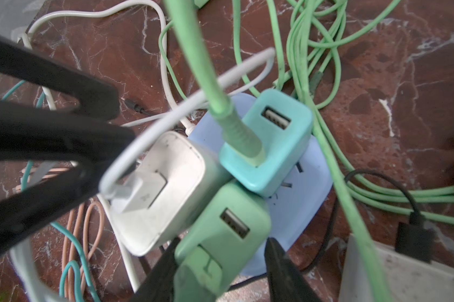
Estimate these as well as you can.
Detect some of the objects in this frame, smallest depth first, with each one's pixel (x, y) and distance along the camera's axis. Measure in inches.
- white usb charger: [176, 178], 2.8 in
- turquoise usb charger: [283, 124], 3.0 in
- black cable: [415, 206], 4.2 in
- blue power strip: [306, 187], 4.3 in
- black cable: [327, 235], 5.0 in
- white cable: [135, 282], 6.0 in
- green cable: [76, 272], 6.1 in
- teal cable: [84, 262], 6.7 in

